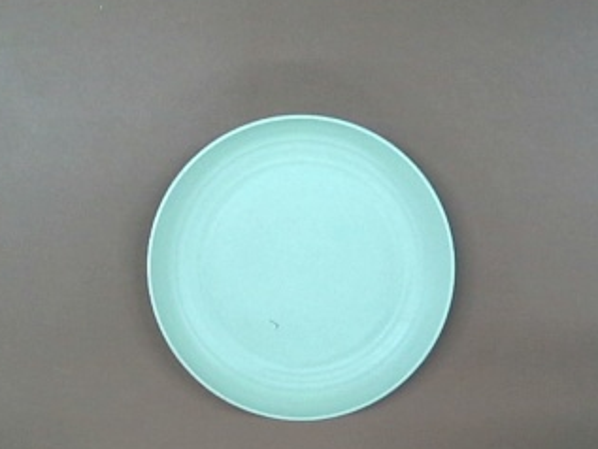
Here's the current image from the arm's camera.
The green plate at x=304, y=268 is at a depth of 554 millimetres.
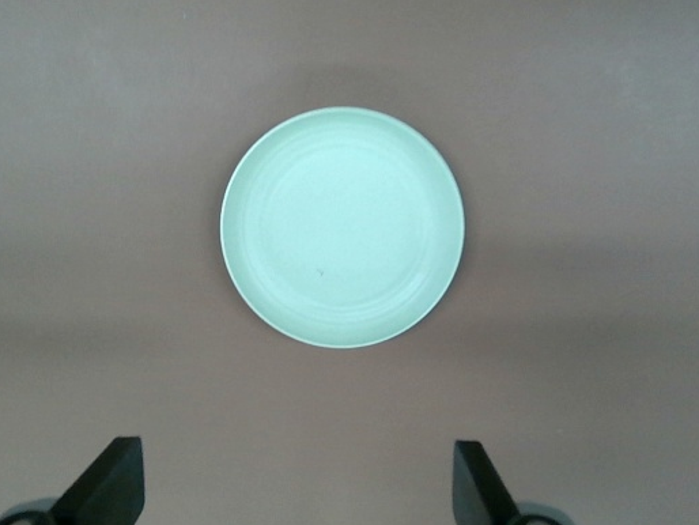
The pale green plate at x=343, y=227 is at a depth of 507 millimetres.
